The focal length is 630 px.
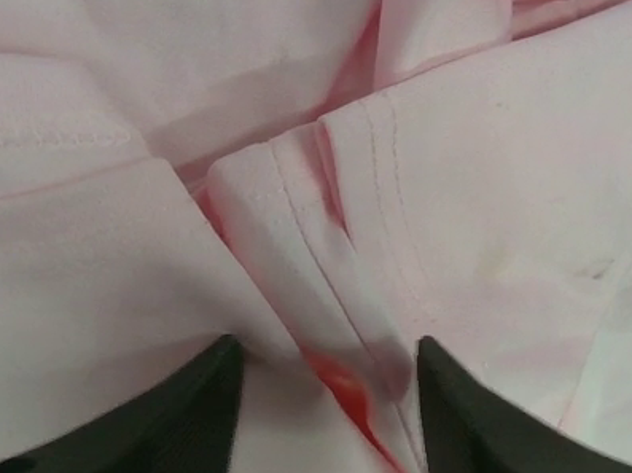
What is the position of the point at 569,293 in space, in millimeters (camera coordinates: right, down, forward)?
(82, 19, 197)

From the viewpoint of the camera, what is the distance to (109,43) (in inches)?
5.89

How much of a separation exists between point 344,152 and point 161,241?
0.047 m

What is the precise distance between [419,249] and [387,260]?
1.0 centimetres

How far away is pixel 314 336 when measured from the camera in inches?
6.12

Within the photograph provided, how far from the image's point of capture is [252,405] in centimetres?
16.5

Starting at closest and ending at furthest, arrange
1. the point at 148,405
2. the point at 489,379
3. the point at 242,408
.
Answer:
1. the point at 148,405
2. the point at 242,408
3. the point at 489,379

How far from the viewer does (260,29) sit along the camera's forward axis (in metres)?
0.162

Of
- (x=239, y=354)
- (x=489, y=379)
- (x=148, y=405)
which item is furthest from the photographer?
(x=489, y=379)

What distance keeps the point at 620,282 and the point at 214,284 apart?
140 millimetres

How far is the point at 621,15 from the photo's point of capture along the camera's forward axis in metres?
0.173

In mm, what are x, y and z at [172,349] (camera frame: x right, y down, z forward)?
(-35, 28, 152)

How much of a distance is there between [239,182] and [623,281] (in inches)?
5.66

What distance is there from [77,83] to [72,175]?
0.023 meters

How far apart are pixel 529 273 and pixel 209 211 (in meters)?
0.099

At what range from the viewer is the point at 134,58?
15.2 centimetres

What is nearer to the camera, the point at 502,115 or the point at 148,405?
the point at 148,405

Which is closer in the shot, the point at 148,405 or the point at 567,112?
the point at 148,405

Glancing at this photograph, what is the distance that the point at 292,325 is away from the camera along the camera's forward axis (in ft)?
0.508

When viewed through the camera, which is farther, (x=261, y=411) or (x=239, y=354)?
(x=261, y=411)

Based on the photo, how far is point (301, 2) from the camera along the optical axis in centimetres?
16.5

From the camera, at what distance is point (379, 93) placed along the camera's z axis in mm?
147

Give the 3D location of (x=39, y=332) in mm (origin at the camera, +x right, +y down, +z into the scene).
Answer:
(-64, 22, 145)
